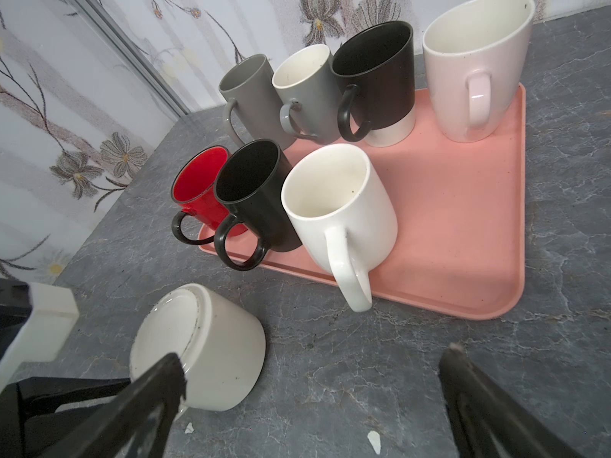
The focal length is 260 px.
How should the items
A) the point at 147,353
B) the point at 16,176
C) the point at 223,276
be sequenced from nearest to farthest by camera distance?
1. the point at 147,353
2. the point at 223,276
3. the point at 16,176

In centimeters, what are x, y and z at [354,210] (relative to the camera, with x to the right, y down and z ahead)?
(3.7, -1.3, 19.4)

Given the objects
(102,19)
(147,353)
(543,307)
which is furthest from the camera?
(102,19)

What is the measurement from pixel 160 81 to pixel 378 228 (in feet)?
2.554

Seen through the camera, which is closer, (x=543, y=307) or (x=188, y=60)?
(x=543, y=307)

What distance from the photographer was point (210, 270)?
0.361m

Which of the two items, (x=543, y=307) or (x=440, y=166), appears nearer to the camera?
(x=543, y=307)

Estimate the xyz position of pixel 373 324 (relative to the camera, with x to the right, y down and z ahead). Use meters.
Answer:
(0.061, 0.079, 0.230)

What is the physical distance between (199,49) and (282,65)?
0.388 m

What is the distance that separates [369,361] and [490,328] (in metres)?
0.094

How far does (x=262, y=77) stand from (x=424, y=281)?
0.309 m

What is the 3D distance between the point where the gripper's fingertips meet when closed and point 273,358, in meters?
0.177

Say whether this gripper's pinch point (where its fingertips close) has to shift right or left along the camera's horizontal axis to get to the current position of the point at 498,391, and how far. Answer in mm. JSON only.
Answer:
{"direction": "right", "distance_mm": 57}

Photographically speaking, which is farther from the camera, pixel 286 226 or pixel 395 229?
pixel 286 226

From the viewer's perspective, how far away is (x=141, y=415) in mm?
71

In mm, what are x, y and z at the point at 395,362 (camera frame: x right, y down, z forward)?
(72, 99, 209)

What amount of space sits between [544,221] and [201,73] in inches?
29.19

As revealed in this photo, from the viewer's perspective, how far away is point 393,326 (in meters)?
0.222

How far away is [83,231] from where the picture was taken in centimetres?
62.4

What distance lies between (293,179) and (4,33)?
0.694m

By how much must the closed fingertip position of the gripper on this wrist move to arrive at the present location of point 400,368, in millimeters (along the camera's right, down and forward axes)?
(74, 55, 109)

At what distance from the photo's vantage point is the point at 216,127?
598 millimetres

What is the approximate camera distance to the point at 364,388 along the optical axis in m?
0.209

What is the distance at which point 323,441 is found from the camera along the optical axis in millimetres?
204

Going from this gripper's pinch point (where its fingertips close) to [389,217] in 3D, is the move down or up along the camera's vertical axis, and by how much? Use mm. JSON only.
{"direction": "up", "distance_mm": 57}

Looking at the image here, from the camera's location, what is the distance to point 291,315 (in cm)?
27.0

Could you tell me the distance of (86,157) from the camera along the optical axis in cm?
61.8
